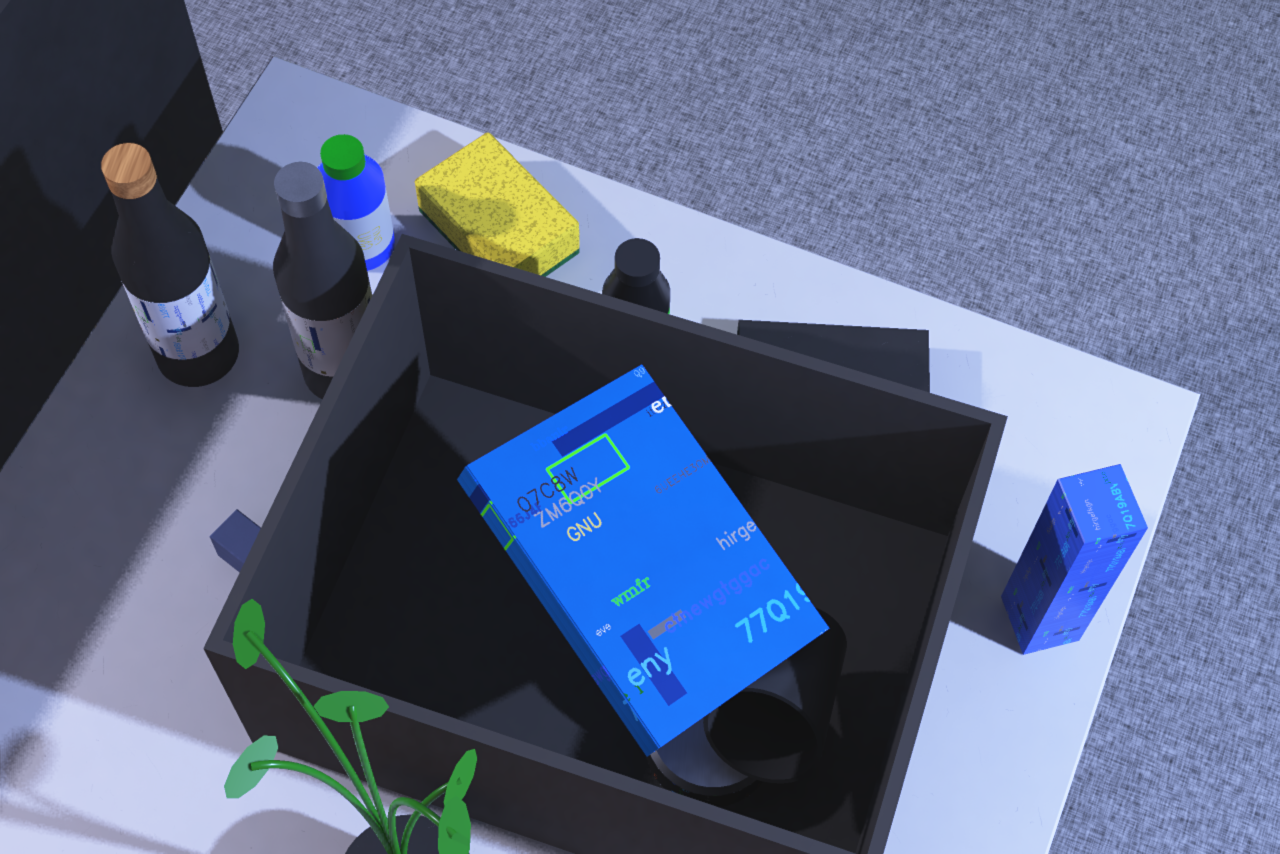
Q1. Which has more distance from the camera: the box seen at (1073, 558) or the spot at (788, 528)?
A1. The spot at (788, 528).

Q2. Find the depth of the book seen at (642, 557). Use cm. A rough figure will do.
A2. 112 cm.

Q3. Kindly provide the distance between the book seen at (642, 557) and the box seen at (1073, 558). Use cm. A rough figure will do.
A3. 26 cm.

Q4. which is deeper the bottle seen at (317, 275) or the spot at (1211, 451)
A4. The spot at (1211, 451).

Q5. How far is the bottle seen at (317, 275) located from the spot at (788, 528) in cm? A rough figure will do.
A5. 36 cm.

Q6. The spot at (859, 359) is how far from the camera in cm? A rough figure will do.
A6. 135 cm.

